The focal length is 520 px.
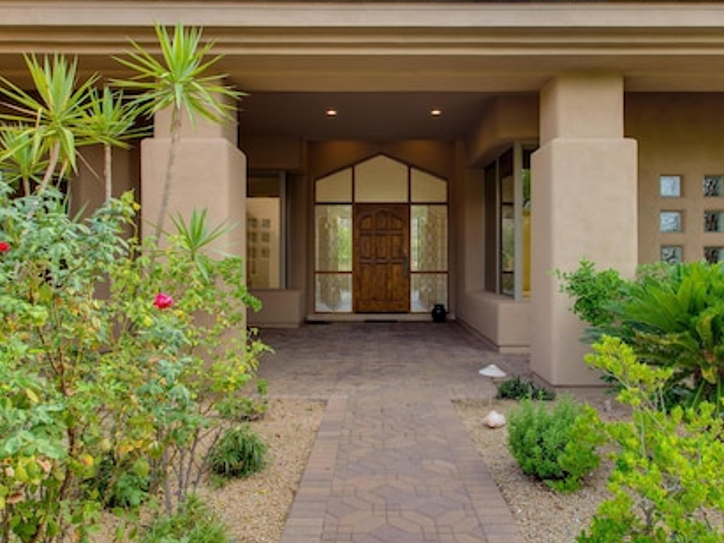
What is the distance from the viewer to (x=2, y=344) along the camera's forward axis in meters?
1.62

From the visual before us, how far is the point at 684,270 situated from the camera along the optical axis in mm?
3830

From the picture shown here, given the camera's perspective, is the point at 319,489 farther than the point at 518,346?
No

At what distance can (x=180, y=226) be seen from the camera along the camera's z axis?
416cm

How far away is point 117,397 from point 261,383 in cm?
160

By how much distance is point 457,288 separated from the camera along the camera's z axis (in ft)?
35.4

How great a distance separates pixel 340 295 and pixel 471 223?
3419 mm

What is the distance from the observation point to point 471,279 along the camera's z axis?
31.9 feet

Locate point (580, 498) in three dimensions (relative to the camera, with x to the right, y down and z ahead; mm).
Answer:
(1377, 1411, 3246)

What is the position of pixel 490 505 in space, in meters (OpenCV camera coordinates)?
(0.78, 1.39, 3.14)

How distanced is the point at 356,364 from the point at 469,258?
3696 millimetres

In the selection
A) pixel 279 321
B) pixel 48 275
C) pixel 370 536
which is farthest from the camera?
pixel 279 321

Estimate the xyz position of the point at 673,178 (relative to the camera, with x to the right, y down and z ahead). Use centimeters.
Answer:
(427, -127, 675)

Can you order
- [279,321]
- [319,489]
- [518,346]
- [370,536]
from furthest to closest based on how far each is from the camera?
[279,321]
[518,346]
[319,489]
[370,536]

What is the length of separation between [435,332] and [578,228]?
465 cm

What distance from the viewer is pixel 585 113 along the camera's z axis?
5.26 metres

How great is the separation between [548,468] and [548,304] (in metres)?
2.52

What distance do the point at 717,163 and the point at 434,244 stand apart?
575 centimetres

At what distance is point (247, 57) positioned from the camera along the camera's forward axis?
205 inches

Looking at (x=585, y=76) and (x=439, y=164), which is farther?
(x=439, y=164)

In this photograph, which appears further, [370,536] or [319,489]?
[319,489]

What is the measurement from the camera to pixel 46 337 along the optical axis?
1983 millimetres

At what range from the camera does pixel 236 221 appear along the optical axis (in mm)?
5905
